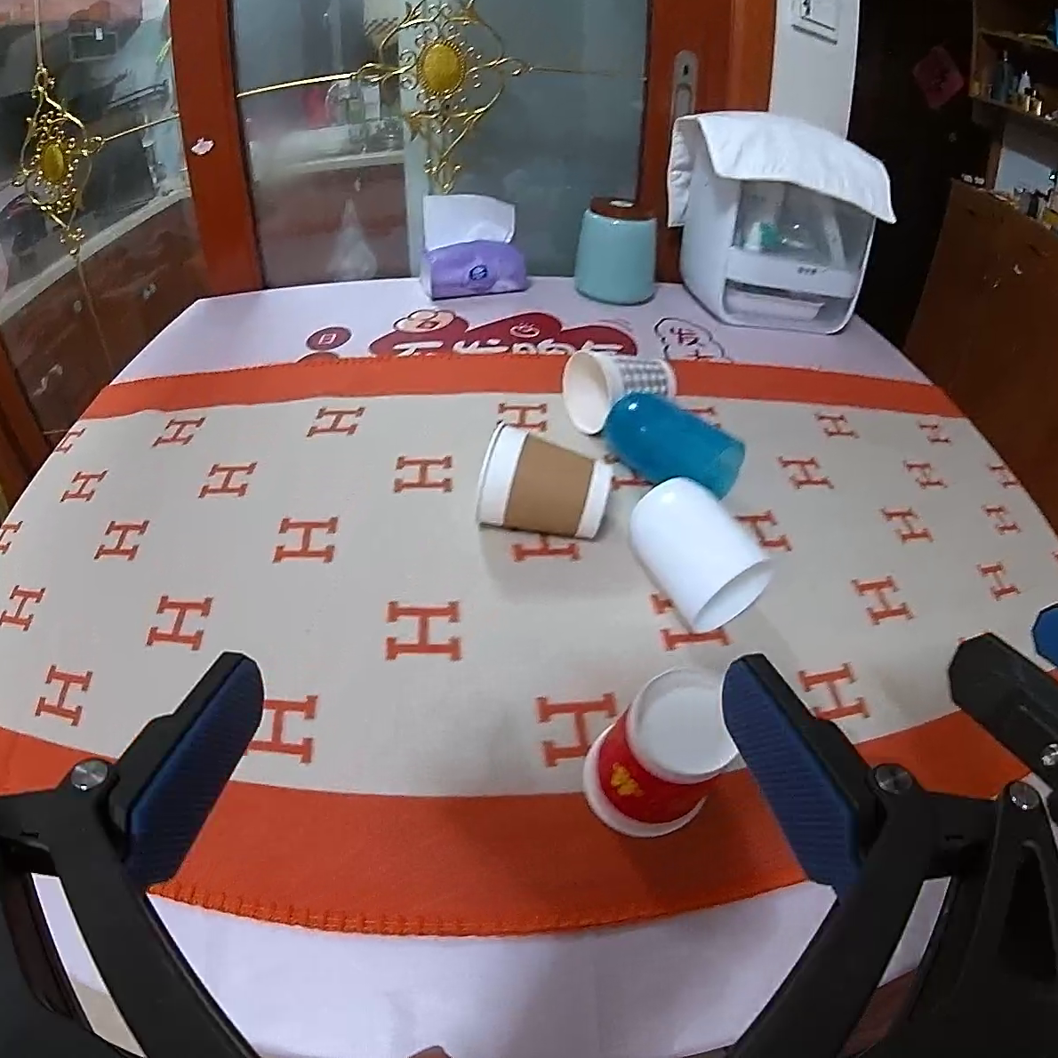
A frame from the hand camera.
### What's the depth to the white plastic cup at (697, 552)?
31.3 centimetres

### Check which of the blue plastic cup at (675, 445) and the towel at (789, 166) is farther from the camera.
the towel

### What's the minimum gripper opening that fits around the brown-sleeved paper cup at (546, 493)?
8.7 centimetres

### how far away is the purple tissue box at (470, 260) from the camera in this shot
68.1 centimetres

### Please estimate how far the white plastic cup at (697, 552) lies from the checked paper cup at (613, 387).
17.7 centimetres

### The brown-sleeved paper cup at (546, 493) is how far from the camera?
35.7 centimetres

